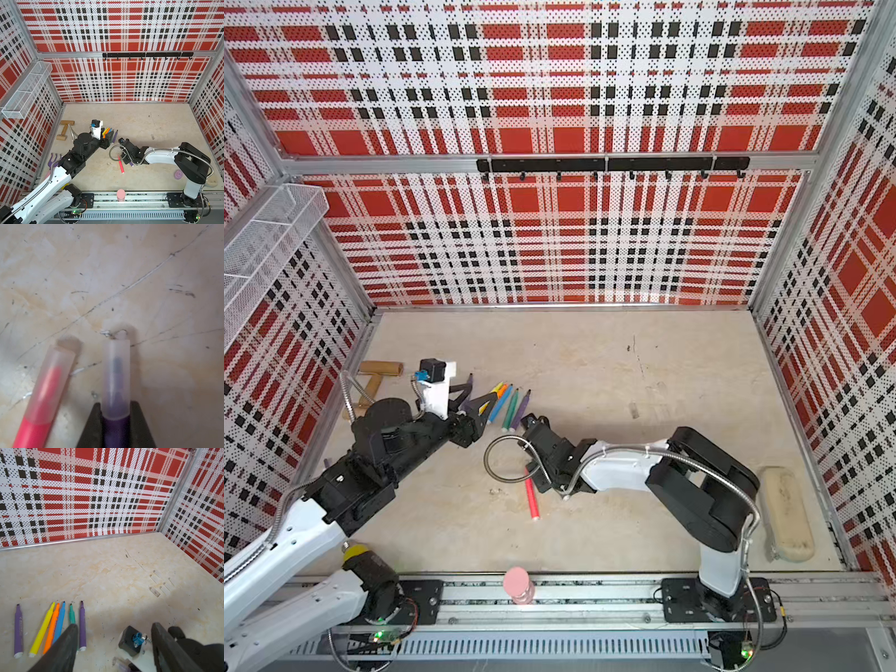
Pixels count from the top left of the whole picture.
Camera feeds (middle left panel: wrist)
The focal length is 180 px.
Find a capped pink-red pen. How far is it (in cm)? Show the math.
Position in the image: (35, 419)
Opposite edges: (26, 409), (54, 419)
Size in the image = √((54 − 26)² + (419 − 409)²) = 30 px
Actual size ≈ 1.6 cm
Depth = focal length × actual size ÷ size in the image = 180 × 1.6 ÷ 30 = 9.6 cm
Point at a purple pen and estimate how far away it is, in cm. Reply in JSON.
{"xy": [115, 439], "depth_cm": 8.1}
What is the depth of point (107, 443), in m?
0.081
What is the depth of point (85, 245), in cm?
11.4
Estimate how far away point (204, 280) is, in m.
0.111
